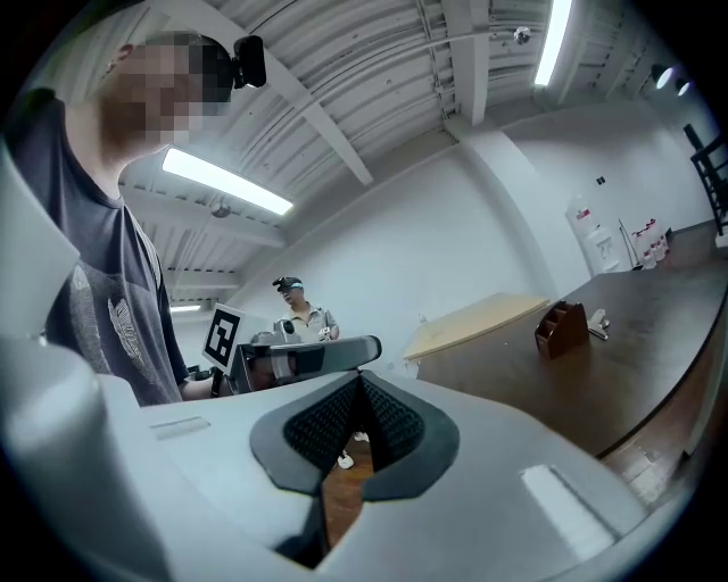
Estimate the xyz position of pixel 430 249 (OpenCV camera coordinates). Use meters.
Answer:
(0.792, -0.475, 1.928)

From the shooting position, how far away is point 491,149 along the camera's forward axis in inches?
53.26

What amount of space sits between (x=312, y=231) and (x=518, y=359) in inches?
103.20

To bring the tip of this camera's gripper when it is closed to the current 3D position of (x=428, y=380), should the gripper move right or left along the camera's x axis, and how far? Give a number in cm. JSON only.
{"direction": "right", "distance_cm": 27.5}

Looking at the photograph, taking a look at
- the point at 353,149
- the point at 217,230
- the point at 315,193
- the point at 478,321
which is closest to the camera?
the point at 478,321

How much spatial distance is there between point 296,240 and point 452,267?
7.362ft

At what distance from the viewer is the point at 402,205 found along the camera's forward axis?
2.030 meters

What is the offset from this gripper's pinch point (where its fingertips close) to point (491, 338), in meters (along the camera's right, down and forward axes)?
(0.645, 0.188, 0.616)

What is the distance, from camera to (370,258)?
2.215 m

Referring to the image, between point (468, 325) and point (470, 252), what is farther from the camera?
point (470, 252)

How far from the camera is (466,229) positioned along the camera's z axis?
5.764ft

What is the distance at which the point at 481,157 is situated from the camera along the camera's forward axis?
4.655 feet

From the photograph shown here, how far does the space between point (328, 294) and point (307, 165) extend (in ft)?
5.679

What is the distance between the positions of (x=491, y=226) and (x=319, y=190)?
7.490 feet

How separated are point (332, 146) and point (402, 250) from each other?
1.374 metres

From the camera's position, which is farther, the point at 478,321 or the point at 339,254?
the point at 339,254

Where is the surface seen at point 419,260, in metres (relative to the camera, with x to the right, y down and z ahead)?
(0.665, -0.344, 1.985)

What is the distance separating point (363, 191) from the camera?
6.876 feet

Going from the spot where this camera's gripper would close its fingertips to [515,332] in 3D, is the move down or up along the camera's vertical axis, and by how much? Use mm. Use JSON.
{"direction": "down", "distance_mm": 146}

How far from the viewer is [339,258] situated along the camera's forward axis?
238.7 cm

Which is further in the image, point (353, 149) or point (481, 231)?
point (481, 231)

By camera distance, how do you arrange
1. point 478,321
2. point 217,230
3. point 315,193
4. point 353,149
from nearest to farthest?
point 478,321 → point 353,149 → point 217,230 → point 315,193

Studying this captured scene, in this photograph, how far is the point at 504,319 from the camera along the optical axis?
829 mm

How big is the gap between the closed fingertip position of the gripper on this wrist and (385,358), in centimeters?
226.4

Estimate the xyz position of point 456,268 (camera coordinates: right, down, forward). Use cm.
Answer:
(106.7, -23.9, 182.3)

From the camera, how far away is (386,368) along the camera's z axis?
2.173 m

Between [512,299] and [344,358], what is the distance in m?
1.565
